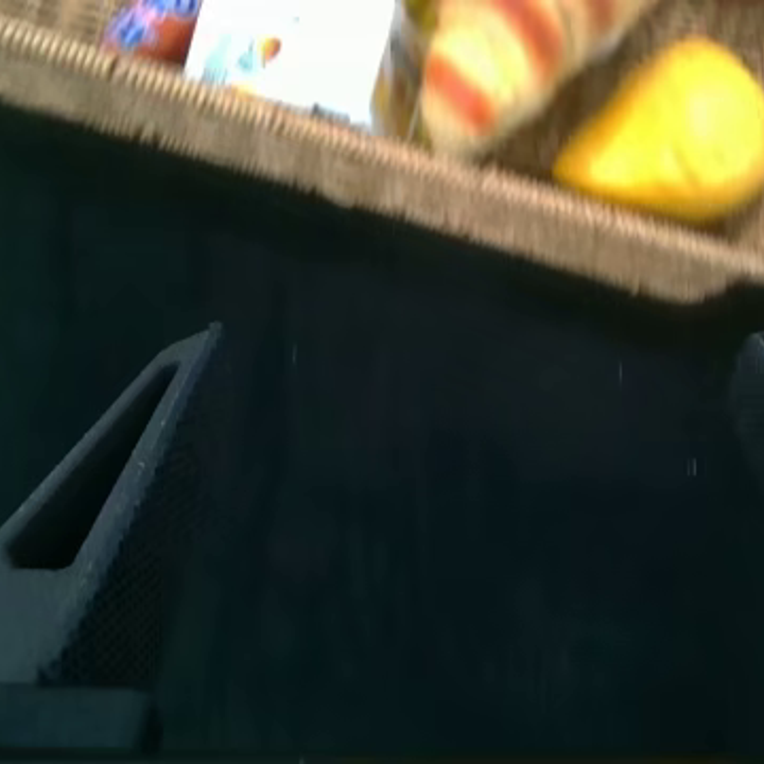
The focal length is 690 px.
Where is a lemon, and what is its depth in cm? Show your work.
Location: (673, 155)
Edges: (619, 92), (743, 205)
Size in the image = √((743 − 619)² + (205 − 92)²) = 168 px
Actual size ≈ 6.8 cm
Depth = focal length × actual size / size in the image = 690 × 6.8 / 168 = 27.9 cm
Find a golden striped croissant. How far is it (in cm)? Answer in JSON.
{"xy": [512, 45], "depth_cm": 25.5}
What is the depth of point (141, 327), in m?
0.291
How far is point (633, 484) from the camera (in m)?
0.324
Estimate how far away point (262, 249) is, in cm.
30.1
